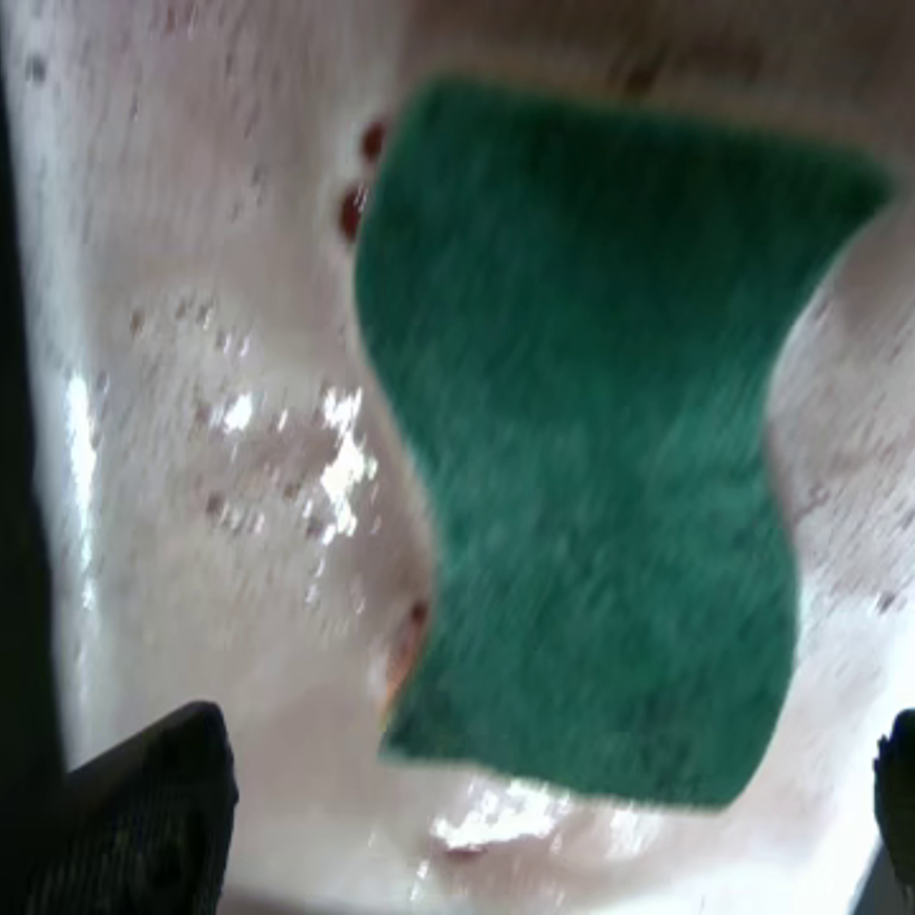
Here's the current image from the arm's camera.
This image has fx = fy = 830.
**Question:** From the tips of the fingers, how far forward along the approach axis is the green sponge seen at <603, 240>? Roughly is fine.
**Answer:** Around 0.05 m.

**Question:** Check whether the end effector's approach axis comes within 0.03 m of the green sponge seen at <603, 240>. Reply YES or NO.
**Answer:** NO.

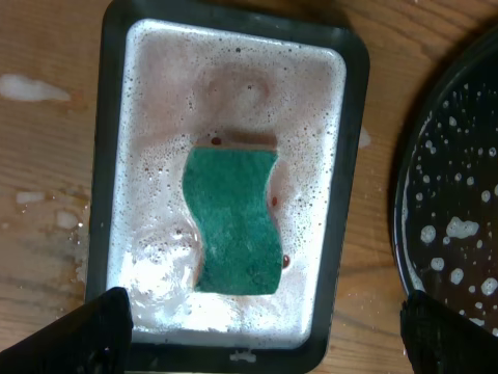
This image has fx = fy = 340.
**Question:** From the tips of the fingers, how far forward along the approach axis is the green sponge seen at <226, 172>? Roughly is fine.
**Answer:** Around 0.16 m.

**Question:** Check whether the end effector's approach axis comes within 0.02 m of the green sponge seen at <226, 172>. Reply YES or NO.
**Answer:** NO.

